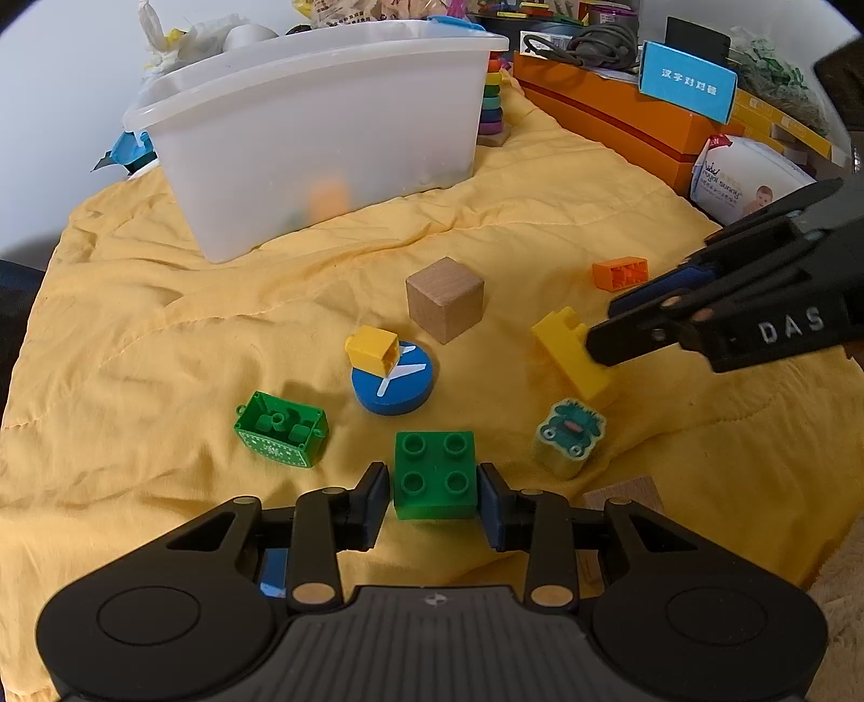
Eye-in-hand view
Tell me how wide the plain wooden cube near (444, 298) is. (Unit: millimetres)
I'd estimate 41mm.
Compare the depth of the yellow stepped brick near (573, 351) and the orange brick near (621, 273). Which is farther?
The orange brick is further away.
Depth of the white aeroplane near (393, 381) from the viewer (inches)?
Approximately 7.2in.
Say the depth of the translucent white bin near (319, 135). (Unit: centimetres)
Roughly 22.0cm from the viewpoint.
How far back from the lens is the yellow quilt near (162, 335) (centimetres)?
Roughly 20.5cm.
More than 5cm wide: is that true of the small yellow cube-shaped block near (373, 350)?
Nope
